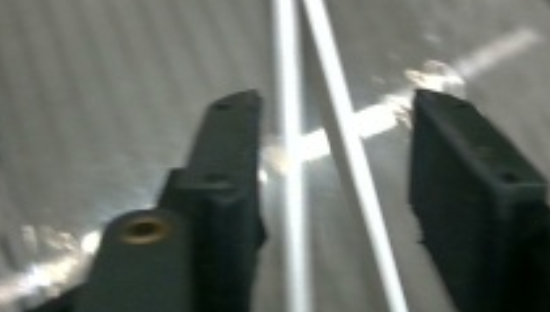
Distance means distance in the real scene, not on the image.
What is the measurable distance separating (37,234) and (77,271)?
17 mm

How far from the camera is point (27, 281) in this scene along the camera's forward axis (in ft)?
0.556

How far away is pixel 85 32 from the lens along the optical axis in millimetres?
193

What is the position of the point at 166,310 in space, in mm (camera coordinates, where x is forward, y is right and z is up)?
(60, -11, -15)

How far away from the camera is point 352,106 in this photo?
188mm

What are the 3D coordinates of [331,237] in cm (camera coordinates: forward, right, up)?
(17.7, 1.7, -2.4)

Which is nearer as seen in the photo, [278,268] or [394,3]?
[278,268]

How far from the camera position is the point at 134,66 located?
19.0 centimetres

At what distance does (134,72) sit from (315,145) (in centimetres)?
6.5

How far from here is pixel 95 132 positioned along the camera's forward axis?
18.4cm

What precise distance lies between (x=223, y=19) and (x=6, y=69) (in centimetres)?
7.4

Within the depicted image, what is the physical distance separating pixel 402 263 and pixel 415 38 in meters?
0.076

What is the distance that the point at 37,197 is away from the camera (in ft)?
0.584

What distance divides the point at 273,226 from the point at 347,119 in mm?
42

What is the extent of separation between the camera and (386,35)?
194mm

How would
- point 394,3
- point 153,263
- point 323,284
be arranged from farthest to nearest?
point 394,3, point 323,284, point 153,263

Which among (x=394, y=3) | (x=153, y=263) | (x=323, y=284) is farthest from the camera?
(x=394, y=3)

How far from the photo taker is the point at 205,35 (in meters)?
0.194

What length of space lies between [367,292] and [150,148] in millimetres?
80

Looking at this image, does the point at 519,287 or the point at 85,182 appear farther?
the point at 85,182

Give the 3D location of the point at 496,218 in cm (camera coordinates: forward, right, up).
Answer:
(7.3, 2.9, -0.8)

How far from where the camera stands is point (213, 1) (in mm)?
197
